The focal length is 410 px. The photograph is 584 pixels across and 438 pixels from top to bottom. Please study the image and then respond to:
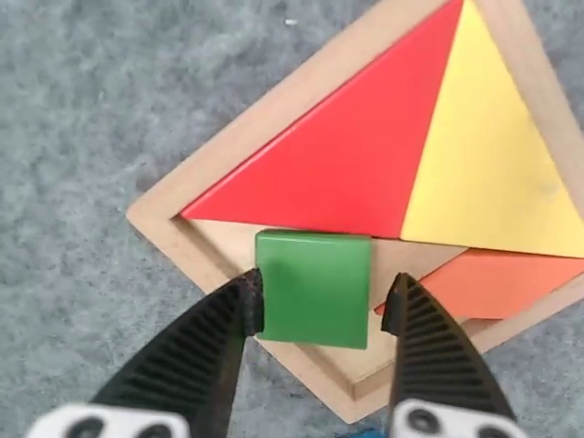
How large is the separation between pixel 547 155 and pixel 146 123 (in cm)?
11.8

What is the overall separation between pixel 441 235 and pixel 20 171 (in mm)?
131

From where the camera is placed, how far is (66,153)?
0.12m

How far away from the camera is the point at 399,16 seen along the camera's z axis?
105 mm

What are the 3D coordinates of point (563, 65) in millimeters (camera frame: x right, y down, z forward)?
(77, -45, 120)

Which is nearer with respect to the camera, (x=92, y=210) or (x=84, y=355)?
(x=92, y=210)

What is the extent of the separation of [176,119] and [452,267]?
9.9 centimetres

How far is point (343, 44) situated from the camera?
107mm

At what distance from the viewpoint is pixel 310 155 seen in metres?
0.12

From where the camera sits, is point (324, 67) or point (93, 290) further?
point (93, 290)

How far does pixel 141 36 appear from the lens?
0.11 meters

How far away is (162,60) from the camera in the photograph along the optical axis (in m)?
0.11

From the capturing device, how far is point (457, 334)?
98 millimetres

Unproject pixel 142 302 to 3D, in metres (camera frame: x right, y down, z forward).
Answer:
(-0.056, 0.029, 0.147)

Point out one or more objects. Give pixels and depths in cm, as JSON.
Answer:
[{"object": "square wooden tray", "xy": [156, 214], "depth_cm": 12.7}, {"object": "green square", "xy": [315, 287], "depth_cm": 13.0}, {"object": "big red triangle", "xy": [351, 155], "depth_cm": 11.8}, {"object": "yellow triangle", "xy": [484, 174], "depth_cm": 12.3}]

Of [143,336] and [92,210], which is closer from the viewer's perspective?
[92,210]

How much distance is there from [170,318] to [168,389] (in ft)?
0.24

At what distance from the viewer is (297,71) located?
0.359 feet
